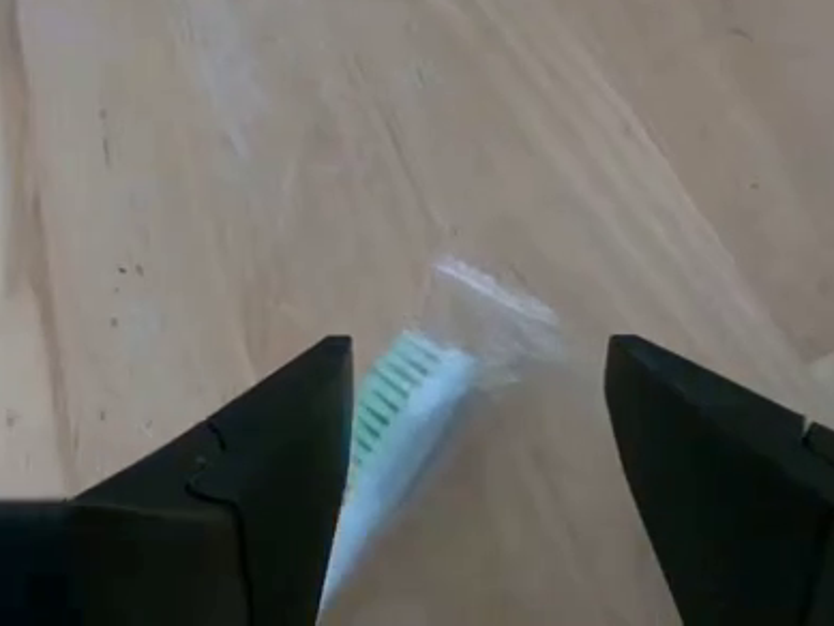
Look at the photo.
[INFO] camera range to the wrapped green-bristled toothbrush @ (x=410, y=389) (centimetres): 12
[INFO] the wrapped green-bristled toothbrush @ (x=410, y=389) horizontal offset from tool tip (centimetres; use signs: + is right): -1
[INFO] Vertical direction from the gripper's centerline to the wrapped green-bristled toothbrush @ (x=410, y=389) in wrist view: down
